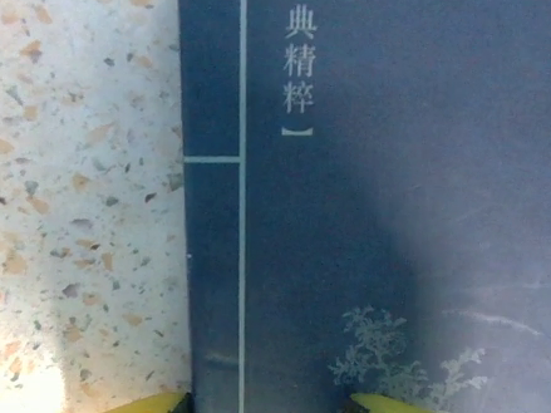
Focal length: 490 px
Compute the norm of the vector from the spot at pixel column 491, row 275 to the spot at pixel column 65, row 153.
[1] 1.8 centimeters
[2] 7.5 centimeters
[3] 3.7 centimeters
2

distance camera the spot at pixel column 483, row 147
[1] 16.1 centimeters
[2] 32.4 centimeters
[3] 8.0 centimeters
3

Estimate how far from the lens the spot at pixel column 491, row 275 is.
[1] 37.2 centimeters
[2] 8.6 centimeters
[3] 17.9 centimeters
2

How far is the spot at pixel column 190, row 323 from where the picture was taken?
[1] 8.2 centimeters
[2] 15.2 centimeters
1

